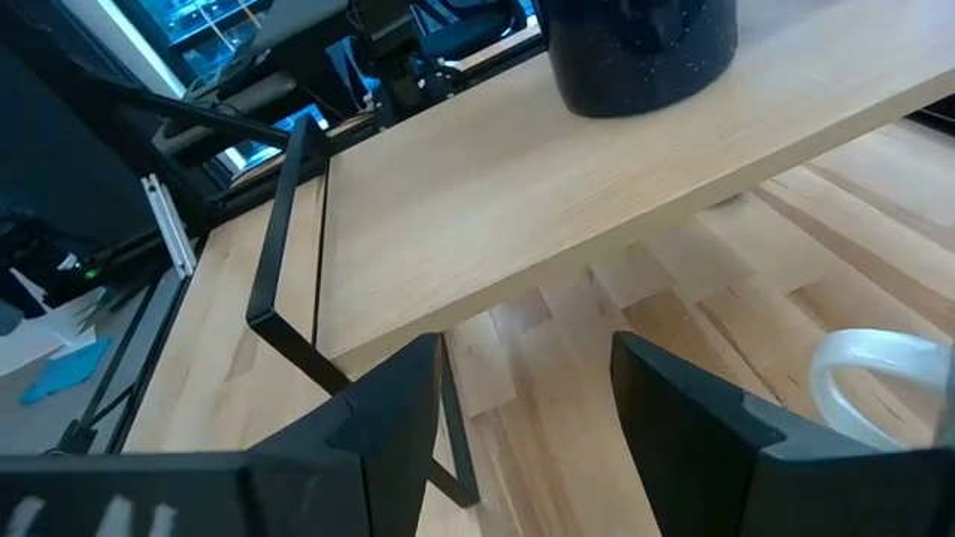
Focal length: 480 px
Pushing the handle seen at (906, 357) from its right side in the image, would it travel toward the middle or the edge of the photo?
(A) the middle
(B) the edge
(A)
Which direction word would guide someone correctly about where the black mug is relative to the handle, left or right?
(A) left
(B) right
(A)
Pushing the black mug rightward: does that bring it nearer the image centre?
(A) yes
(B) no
(B)
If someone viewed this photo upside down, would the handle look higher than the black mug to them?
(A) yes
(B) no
(A)
